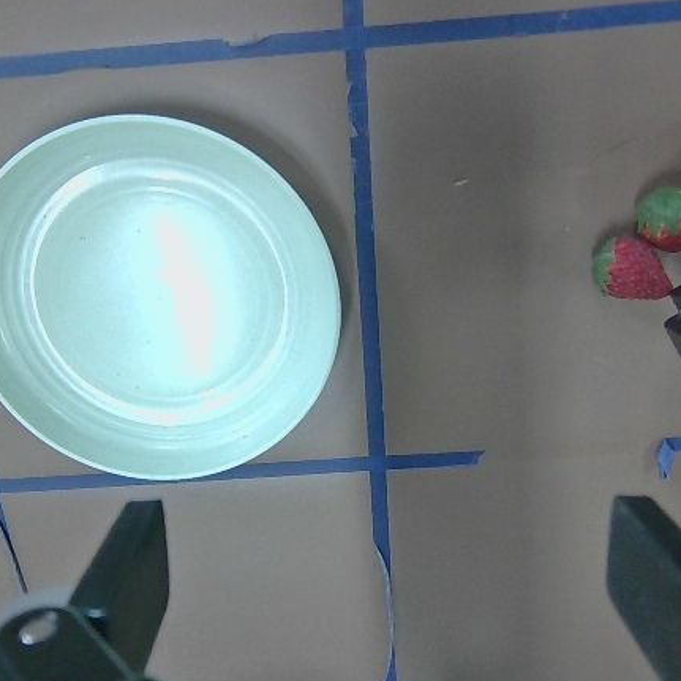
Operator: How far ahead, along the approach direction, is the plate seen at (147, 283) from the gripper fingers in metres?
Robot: ~0.241 m.
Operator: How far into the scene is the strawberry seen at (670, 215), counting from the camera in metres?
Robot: ~0.358 m.
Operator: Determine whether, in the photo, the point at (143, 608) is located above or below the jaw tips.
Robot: Below.
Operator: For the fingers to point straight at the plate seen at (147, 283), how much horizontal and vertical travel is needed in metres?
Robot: Left 0.116 m, then up 0.017 m.
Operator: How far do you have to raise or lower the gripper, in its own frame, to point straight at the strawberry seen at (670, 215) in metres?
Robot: Up 0.054 m.
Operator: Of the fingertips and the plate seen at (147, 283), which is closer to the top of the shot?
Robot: The plate seen at (147, 283).
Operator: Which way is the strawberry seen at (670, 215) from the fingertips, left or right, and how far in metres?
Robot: Right 0.147 m.
